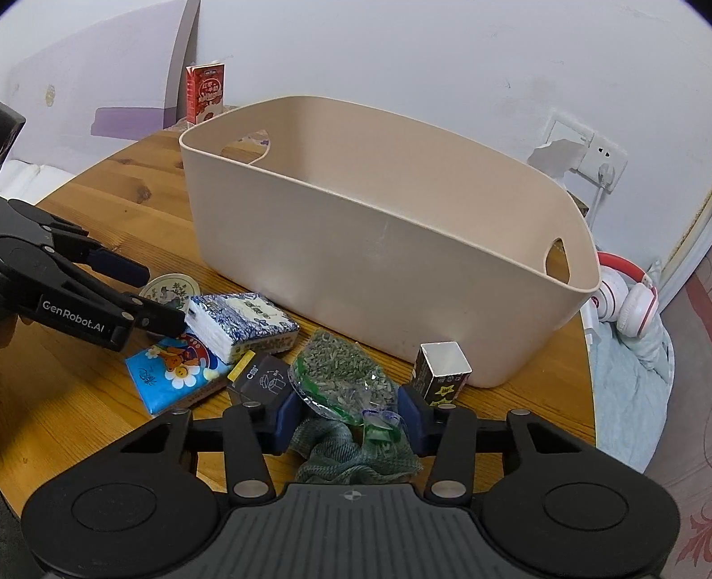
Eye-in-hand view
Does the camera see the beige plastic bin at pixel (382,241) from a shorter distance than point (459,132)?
yep
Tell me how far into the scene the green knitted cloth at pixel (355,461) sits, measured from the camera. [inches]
4.7 inches from the camera.
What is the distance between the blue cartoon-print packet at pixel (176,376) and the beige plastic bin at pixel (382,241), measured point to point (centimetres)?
Close to 14.5 centimetres.
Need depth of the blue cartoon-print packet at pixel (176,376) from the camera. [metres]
Approximately 0.178 metres.
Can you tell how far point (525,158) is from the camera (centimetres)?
The depth is 54.2 centimetres.
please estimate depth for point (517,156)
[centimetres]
Approximately 54.7 centimetres.
